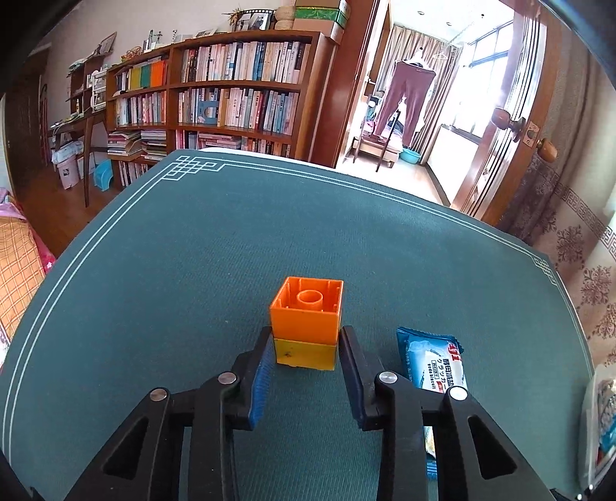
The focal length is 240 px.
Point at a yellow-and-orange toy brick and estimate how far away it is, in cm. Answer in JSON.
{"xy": [307, 306], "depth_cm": 11.7}
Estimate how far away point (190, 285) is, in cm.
16.1
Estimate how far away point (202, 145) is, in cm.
108.2
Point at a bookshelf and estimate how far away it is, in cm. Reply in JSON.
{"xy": [307, 93], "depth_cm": 76.2}
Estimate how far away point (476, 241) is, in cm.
27.9
